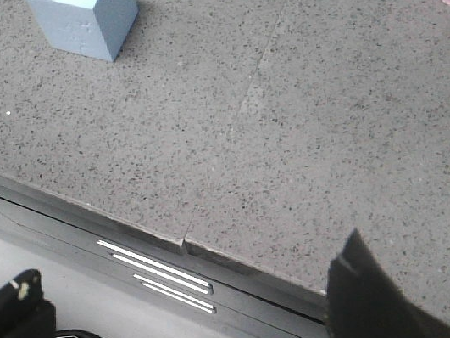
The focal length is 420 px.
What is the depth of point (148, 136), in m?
0.33
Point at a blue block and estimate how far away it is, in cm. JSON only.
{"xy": [80, 17], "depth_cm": 31.5}
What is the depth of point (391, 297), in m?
0.09
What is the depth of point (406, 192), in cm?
28.8
